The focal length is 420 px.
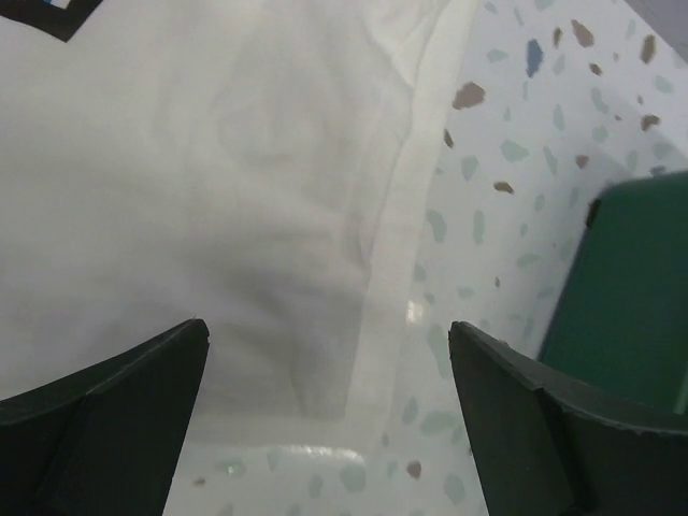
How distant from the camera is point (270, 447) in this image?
0.19m

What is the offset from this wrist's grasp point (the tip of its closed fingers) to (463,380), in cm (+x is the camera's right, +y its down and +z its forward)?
(4.4, 1.3, -1.7)

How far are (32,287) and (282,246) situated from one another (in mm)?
87

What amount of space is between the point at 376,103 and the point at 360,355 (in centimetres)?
11.2

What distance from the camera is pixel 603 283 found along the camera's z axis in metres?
0.23

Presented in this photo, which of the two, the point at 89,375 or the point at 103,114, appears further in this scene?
the point at 103,114

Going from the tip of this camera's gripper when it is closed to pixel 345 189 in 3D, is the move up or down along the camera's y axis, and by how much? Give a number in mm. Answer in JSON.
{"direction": "up", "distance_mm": 55}

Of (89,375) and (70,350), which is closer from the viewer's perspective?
(89,375)

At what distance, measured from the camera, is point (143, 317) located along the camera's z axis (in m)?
0.15

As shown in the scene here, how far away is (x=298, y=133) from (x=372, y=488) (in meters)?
0.18

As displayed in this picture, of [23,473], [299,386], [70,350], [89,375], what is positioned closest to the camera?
[23,473]

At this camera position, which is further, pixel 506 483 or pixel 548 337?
pixel 548 337

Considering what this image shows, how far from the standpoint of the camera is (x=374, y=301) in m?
0.19

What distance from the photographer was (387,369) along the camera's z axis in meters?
0.21

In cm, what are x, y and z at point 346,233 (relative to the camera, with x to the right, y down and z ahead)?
(-0.2, -1.2, 17.8)

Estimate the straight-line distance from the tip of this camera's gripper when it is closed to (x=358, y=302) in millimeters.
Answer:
39

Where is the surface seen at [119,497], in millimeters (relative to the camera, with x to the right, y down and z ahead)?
(-51, 52, 91)

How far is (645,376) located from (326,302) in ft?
0.49

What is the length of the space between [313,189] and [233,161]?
0.03 metres

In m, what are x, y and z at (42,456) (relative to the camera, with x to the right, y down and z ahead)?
(-0.050, 0.032, 0.068)

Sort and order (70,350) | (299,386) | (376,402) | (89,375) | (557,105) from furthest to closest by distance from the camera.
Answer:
(557,105)
(376,402)
(299,386)
(70,350)
(89,375)

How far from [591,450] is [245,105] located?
6.23 inches

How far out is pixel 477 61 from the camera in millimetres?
222

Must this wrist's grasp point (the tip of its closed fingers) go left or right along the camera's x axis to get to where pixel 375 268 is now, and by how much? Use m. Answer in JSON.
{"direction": "right", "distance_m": 0.019}

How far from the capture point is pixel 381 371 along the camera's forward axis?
7.97 inches

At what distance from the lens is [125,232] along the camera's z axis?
15.2cm

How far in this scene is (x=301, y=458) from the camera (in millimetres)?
198
